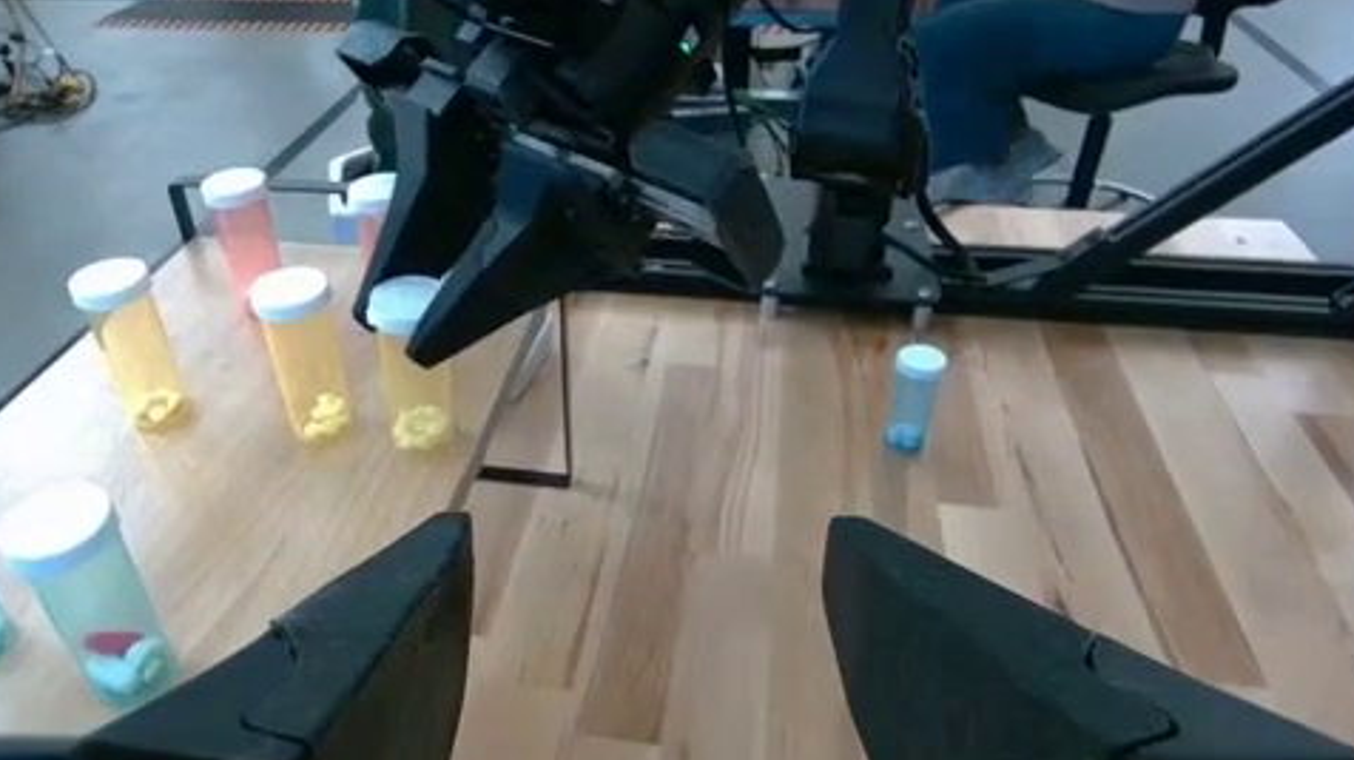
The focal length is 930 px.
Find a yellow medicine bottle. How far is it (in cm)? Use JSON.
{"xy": [112, 288], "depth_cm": 32.2}
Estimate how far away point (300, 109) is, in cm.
346.2
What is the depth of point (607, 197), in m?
0.306
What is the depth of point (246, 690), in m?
0.064
